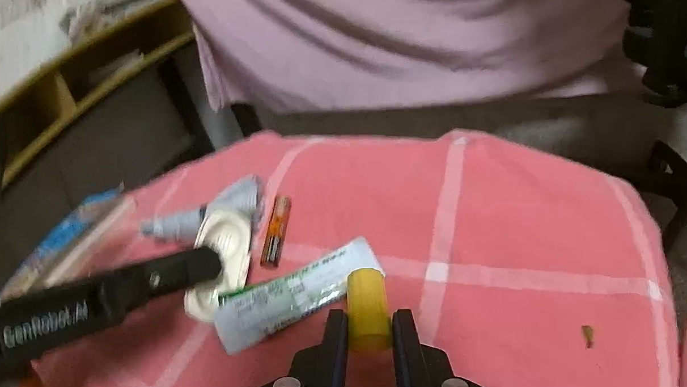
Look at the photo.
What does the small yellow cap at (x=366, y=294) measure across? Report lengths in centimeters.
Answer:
1.4 centimeters
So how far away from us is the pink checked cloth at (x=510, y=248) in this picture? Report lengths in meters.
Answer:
0.149 meters
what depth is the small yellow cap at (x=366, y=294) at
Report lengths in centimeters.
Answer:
12.4 centimeters
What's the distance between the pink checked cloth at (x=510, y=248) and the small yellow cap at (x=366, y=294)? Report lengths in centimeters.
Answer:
7.2 centimeters
